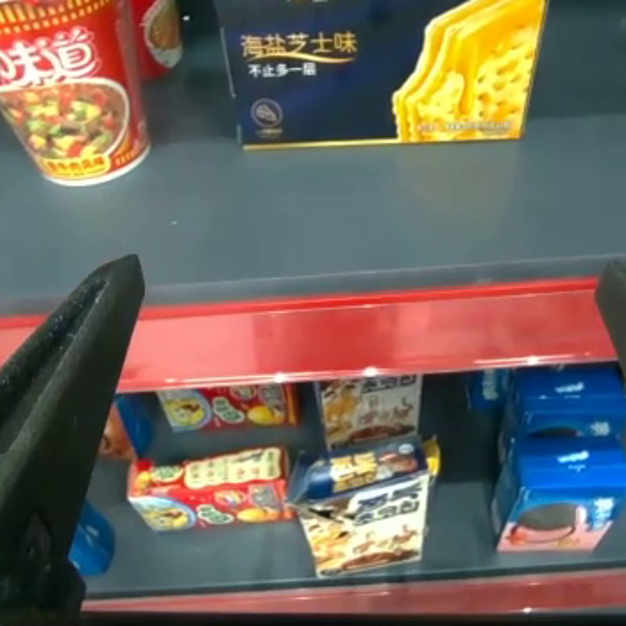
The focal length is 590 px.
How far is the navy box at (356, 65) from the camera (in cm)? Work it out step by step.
Actual size: about 16.0 cm
Edges: (226, 65), (537, 65)
Size in the image = 537 - 226 = 311 px
Distance from the camera = focal length * actual size / size in the image = 590 * 16.0 / 311 = 30.4 cm
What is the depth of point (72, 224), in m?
0.296
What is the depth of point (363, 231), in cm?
28.0
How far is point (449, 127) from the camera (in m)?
0.325
